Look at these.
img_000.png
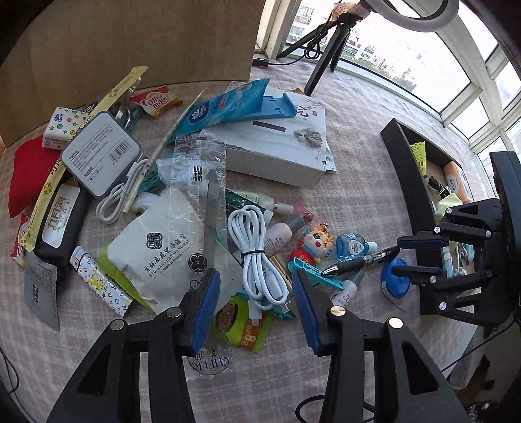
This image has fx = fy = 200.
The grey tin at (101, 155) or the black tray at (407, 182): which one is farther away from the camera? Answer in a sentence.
The farther one is the black tray.
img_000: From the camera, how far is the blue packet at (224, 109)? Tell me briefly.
159 mm, roughly.
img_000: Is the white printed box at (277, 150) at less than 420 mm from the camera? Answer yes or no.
Yes
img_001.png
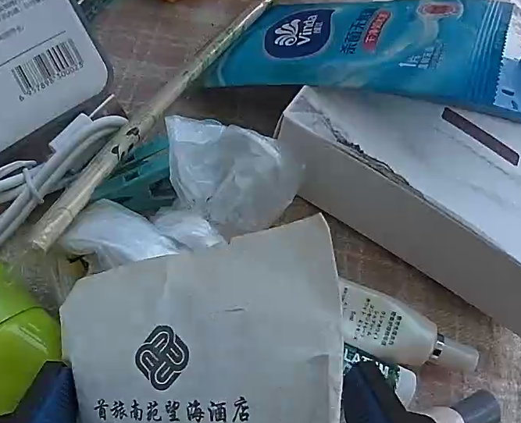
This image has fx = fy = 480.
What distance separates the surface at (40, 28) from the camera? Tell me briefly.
Close to 139 mm.
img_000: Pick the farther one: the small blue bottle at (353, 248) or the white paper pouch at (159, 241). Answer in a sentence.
The small blue bottle is further.
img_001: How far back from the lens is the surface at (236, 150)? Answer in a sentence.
It's about 133 mm away.
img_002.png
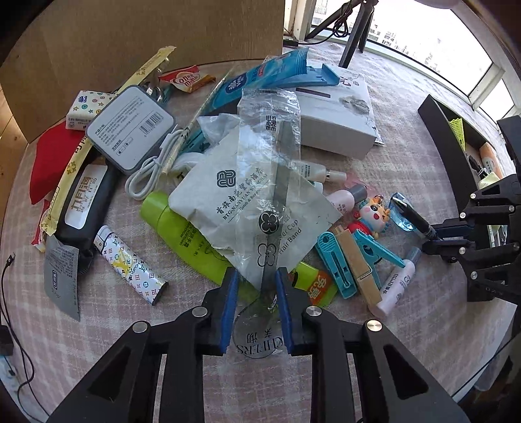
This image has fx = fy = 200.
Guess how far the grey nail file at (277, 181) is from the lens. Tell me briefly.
Maybe 116 mm.
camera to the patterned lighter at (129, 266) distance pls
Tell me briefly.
Approximately 126 mm.
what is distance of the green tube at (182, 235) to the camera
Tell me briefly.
Looks like 125 mm.
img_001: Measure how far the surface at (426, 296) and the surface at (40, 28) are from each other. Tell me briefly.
Around 165 mm.
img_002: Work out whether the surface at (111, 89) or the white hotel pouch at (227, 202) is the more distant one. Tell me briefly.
The surface at (111, 89), by depth.
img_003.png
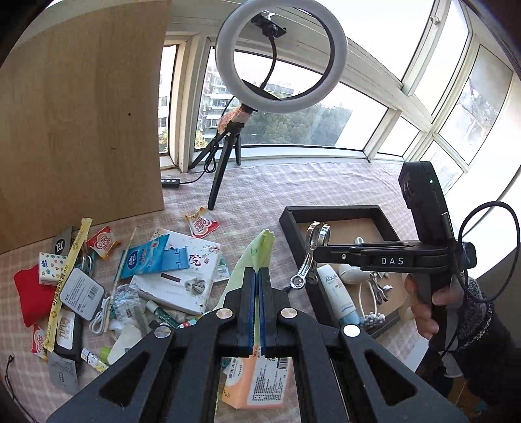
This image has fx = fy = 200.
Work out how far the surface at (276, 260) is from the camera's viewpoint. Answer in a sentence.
The camera is 391 mm from the surface at (276, 260).
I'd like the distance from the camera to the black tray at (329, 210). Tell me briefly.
Looks like 464 mm.
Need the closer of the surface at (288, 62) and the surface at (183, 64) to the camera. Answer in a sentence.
That's the surface at (183, 64).
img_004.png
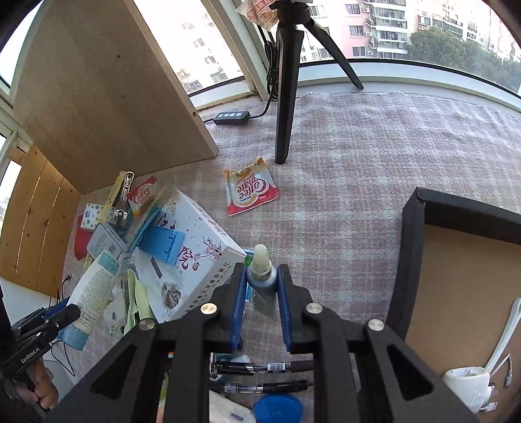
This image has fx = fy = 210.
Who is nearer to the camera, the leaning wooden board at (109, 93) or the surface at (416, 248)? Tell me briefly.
The surface at (416, 248), by the look of it.
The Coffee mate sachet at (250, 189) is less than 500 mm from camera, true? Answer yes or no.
Yes
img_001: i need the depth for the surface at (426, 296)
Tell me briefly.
Estimated at 168 mm.
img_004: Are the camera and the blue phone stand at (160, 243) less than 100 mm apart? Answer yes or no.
No
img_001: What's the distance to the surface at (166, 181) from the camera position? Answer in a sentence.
I'd estimate 144 mm.
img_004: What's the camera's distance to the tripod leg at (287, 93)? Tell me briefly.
Close to 186 mm.
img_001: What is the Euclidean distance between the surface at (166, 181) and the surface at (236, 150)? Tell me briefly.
approx 25 mm
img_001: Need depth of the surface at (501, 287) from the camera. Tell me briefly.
Looks like 144 mm.
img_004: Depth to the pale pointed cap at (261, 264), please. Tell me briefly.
Approximately 103 mm.
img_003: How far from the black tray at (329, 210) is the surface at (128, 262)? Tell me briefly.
Best guess: 442 mm.
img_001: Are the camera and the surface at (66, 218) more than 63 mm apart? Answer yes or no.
Yes
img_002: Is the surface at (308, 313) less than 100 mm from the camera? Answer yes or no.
Yes
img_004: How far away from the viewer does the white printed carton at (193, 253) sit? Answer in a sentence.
The white printed carton at (193, 253) sits about 188 mm away.
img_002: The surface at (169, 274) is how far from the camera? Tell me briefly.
Maybe 137 mm.
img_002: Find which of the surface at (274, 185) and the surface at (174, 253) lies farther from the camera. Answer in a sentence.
I think the surface at (174, 253).
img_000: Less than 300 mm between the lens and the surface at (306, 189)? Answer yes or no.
Yes
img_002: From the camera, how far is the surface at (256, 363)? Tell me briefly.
Approximately 119 mm.
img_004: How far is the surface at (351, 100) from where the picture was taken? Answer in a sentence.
I'd estimate 252 mm.
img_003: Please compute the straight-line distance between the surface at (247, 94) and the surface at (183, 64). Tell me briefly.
Around 147 mm, point to point.
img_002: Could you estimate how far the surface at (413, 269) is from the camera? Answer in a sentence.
Its depth is about 128 mm.
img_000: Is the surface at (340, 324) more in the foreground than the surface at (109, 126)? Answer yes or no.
Yes
